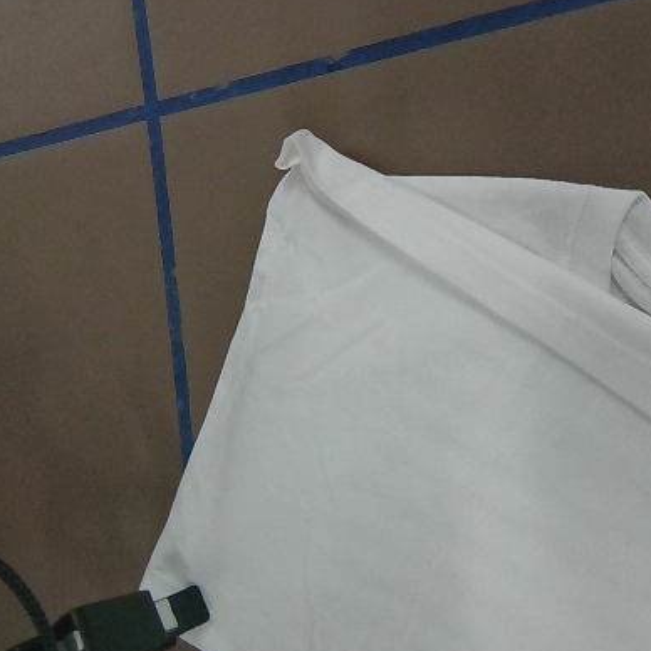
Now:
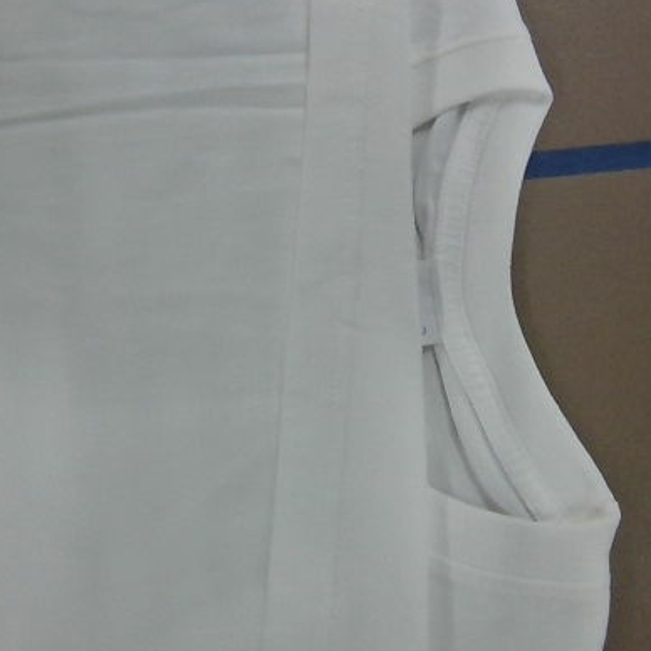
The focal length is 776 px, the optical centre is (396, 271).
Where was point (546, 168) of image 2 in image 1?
[439, 36]
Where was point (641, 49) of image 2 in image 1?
out of view
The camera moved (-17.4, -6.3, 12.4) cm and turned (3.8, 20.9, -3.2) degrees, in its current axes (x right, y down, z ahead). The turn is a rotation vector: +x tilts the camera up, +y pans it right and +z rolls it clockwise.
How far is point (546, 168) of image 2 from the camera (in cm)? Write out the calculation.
In image 1: (439, 36)
Lens distortion: small
With the camera's turn undone = (439, 36) rotated by (-3.8, -20.9, 3.2) degrees = (162, 77)
Disparity in x = 162 - 546 = -384 px
Pixels from centre = 162 - 396 = -234 px
Depth = (focal length × move right - pixels from centre × move ahead) / disparity = (776 × (-17.4) - (-234) × 12.4) / (-384) = (-13502.4 - (-2901.6)) / (-384) = -10600.8 / (-384) = 27.6 cm
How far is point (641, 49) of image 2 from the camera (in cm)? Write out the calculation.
In image 1: out of view, so can't triangulate
Estimated depth ≈ 28.0 cm
